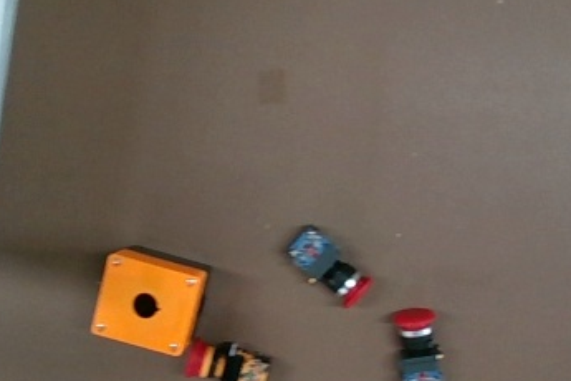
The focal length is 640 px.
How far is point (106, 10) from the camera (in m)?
0.561
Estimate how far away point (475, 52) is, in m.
0.568
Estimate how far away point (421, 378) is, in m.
0.582
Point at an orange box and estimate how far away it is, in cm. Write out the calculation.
Location: (151, 290)
Endpoints: (102, 286), (198, 313)
Apparent size = √((198 - 102)² + (313 - 286)²) = 100 px
Physical size ≈ 8.3 cm
Distance = focal length · physical size / apparent size = 640 · 8.3 / 100 = 53.1 cm
